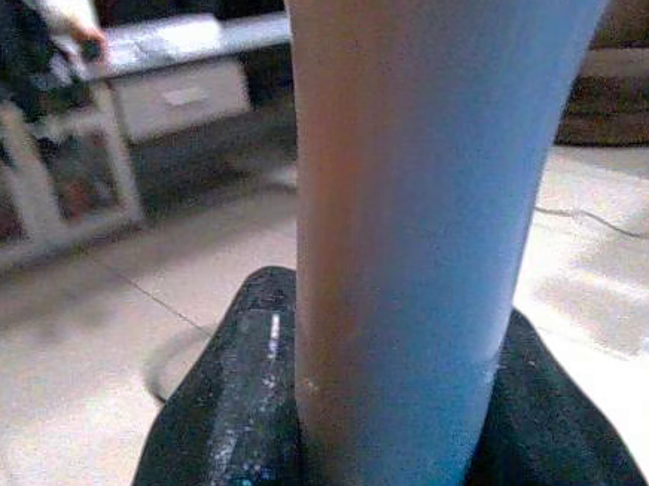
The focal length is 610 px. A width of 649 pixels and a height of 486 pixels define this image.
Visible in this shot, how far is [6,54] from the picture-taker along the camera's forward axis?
40.85 inches

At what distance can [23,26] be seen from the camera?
110.8 centimetres

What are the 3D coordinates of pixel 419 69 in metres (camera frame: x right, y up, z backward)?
(0.007, 0.013, -0.047)

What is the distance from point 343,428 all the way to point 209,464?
0.01 m

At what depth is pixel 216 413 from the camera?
6.1 cm

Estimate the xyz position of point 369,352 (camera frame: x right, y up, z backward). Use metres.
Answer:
(0.004, -0.010, -0.054)

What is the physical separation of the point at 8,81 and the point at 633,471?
3.946 ft

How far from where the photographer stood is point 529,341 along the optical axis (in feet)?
0.24

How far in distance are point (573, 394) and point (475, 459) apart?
0.043ft

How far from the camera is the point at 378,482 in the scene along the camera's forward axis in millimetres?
61

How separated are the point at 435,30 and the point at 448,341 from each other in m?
0.03

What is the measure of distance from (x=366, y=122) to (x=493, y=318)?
0.02 metres

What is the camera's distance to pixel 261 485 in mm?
56

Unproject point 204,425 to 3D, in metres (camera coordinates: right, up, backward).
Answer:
(-0.012, -0.018, -0.060)

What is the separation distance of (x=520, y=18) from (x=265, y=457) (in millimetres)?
44

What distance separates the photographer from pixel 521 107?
1.95 inches

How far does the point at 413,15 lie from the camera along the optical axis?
0.147ft

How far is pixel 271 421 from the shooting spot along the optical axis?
6.0 centimetres
